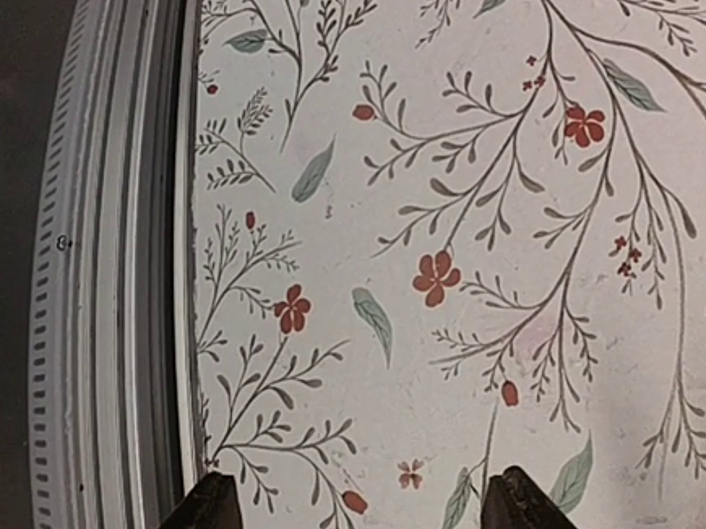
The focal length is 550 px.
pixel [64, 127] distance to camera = 369 millimeters
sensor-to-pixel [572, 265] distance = 167 millimeters
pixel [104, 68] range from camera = 356 millimeters
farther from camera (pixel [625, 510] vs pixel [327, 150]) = pixel [327, 150]
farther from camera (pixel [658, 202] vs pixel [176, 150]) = pixel [176, 150]
